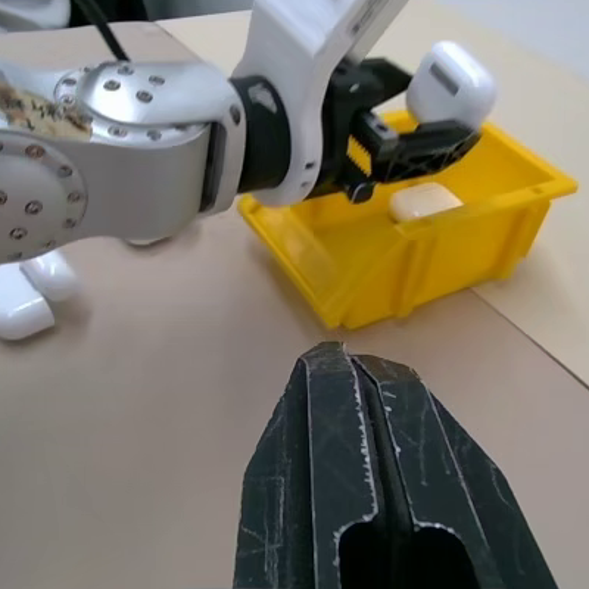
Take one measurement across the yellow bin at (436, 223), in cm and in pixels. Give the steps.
Real size: about 18.2 cm
Edge pixels: (284, 269), (574, 182)
Apparent size = sqrt((574 - 284)^2 + (269 - 182)^2) = 303 px
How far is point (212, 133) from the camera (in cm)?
22.5
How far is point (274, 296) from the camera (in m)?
0.352
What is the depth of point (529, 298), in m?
0.378
